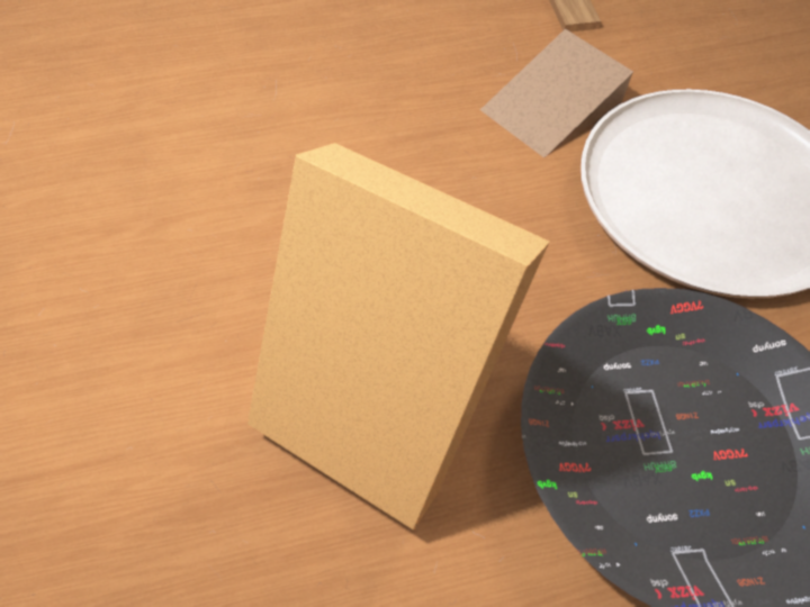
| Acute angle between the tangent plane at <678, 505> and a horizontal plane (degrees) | 0 |
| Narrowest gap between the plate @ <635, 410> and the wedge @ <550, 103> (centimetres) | 14 |
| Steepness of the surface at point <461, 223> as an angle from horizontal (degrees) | 30 |
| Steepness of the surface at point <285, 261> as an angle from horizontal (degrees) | 60 |
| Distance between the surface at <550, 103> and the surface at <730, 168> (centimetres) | 15 |
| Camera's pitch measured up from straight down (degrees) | 31 |
